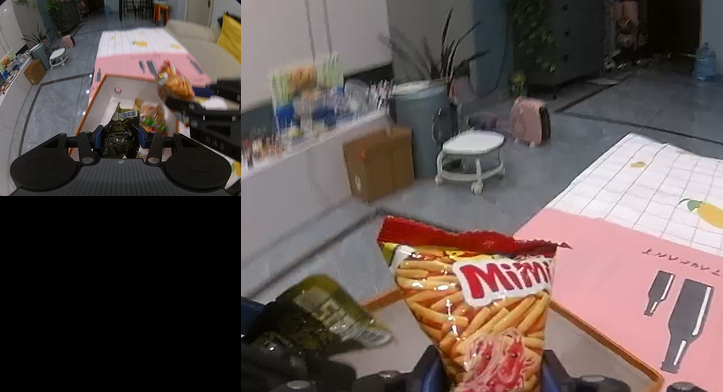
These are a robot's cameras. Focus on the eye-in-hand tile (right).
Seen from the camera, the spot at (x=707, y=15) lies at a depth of 141.4 in.
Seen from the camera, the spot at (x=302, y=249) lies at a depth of 49.1 in.
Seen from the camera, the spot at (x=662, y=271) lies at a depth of 17.3 in.
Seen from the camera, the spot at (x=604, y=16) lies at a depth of 129.6 in.
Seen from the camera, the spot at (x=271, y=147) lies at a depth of 52.7 in.
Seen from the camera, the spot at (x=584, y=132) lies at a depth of 81.2 in.
